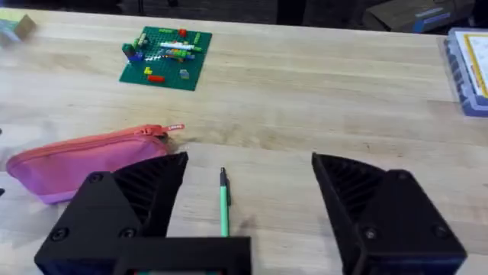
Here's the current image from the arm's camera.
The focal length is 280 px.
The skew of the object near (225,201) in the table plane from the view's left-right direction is 88 deg.
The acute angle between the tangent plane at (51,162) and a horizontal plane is 59 deg.
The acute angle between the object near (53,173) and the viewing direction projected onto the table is 78 deg.
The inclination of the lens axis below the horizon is 63 deg.
